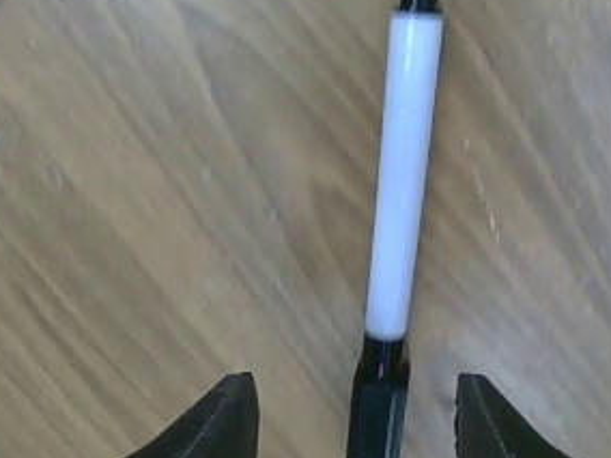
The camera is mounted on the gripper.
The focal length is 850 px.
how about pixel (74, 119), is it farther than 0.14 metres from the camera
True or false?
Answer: true
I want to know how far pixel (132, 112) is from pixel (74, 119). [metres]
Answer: 0.013 metres
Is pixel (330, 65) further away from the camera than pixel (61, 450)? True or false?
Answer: false
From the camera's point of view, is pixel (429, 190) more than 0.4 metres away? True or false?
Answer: false
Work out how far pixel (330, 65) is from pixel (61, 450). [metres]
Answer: 0.119 metres
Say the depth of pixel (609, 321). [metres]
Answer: 0.179 metres
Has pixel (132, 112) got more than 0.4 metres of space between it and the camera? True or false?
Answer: false
